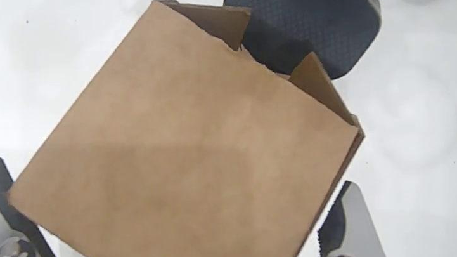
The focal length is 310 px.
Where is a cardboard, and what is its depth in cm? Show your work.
Position in the image: (191, 170)
Endpoints: (91, 82), (311, 229)
Size in the image = sqrt((311 - 91)^2 + (229 - 82)^2) = 265 px
Actual size ≈ 8.4 cm
Distance = focal length * actual size / size in the image = 310 * 8.4 / 265 = 9.8 cm
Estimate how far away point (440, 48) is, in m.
0.204
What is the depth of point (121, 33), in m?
0.185
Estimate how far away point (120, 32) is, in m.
0.185
